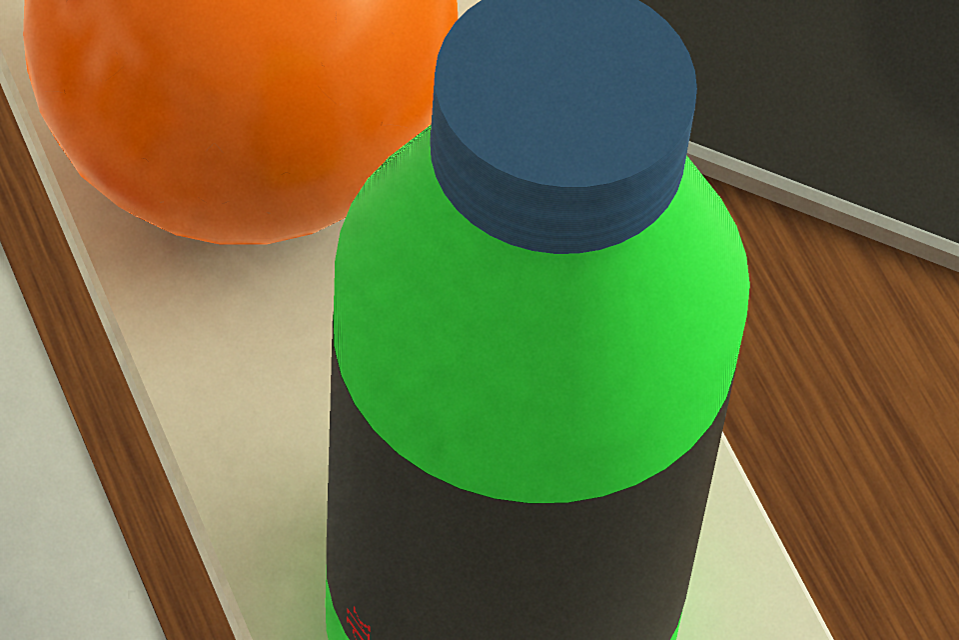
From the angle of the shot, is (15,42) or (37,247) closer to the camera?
(15,42)

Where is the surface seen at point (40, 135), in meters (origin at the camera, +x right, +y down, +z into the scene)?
(-0.070, -0.029, 0.519)

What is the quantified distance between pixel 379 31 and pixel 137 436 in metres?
0.189

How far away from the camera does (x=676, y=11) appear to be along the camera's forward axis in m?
0.697

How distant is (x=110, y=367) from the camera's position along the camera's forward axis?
0.649 m

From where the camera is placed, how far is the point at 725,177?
67.9 cm

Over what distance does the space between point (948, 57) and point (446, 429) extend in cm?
32.8

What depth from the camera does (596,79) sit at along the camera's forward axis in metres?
0.372

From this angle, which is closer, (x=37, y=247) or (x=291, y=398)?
(x=291, y=398)

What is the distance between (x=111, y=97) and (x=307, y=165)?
3.0 cm

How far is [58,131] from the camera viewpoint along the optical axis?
0.485 meters

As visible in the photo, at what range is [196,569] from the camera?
62.4 cm

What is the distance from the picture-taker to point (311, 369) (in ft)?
1.632

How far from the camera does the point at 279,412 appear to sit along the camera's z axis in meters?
0.493

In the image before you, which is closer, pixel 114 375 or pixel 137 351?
pixel 137 351

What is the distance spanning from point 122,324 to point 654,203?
0.148m

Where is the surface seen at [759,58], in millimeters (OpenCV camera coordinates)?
(59, -55, 691)

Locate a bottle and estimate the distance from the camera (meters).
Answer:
[532, 342], 0.382 meters
